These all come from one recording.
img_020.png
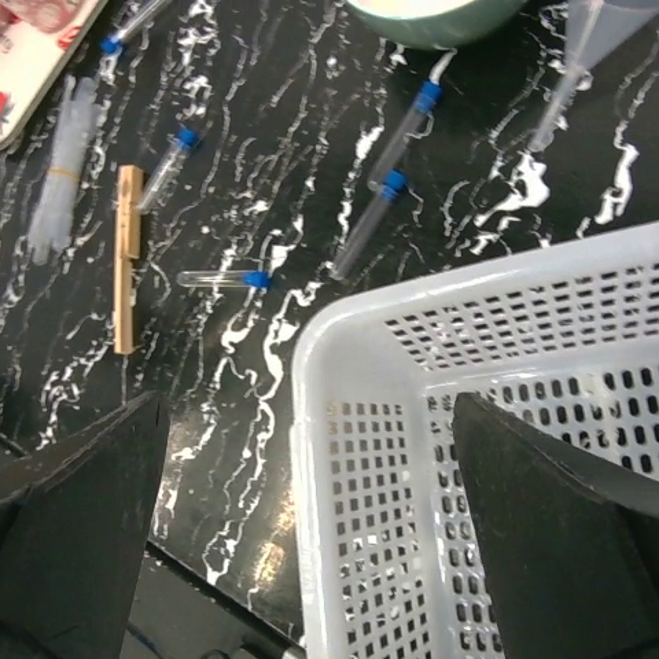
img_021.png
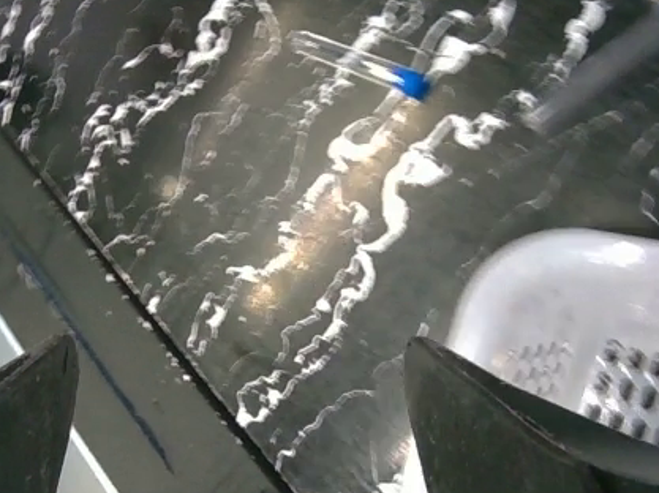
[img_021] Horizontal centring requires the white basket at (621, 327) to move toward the left.
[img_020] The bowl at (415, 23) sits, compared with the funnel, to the left in the photo.
